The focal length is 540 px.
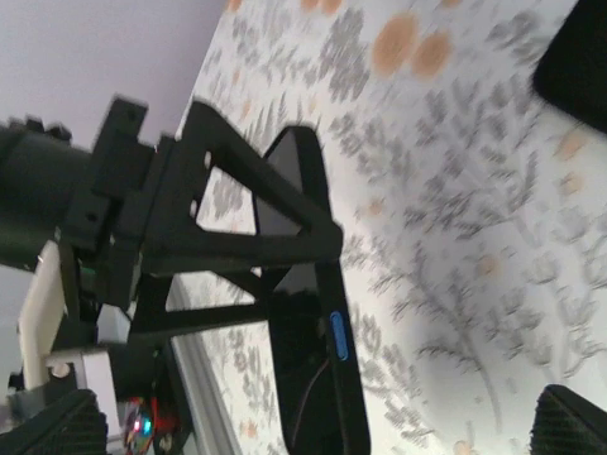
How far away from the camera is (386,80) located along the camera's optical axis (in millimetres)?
362

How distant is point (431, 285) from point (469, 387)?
0.058m

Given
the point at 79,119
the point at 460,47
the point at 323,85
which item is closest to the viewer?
the point at 460,47

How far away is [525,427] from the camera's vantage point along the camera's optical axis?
0.233m

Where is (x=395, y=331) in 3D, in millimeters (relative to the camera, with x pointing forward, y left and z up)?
(309, -52, -60)

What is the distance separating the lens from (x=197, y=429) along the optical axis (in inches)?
18.96

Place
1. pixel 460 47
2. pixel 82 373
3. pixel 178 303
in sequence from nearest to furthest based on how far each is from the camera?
pixel 82 373
pixel 460 47
pixel 178 303

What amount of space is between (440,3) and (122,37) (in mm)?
477

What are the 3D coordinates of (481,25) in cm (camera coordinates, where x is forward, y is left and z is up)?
(29.9, -9.9, 11.2)

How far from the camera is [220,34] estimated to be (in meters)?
0.640

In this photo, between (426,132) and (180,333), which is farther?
(426,132)

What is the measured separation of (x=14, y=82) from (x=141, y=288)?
1.717 ft

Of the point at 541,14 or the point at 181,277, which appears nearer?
the point at 541,14

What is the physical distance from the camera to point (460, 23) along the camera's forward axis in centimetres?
31.2

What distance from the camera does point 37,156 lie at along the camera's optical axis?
0.207 m

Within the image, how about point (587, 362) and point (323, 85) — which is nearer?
point (587, 362)

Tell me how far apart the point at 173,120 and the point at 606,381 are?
66.1cm

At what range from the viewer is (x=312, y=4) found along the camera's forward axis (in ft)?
1.535

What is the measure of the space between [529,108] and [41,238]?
22.5cm

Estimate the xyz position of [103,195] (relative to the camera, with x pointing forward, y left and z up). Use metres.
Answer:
(0.187, 0.068, 0.011)

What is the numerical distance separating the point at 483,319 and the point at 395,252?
2.97 inches

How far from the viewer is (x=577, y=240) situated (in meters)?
0.229

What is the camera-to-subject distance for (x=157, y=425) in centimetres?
53.6
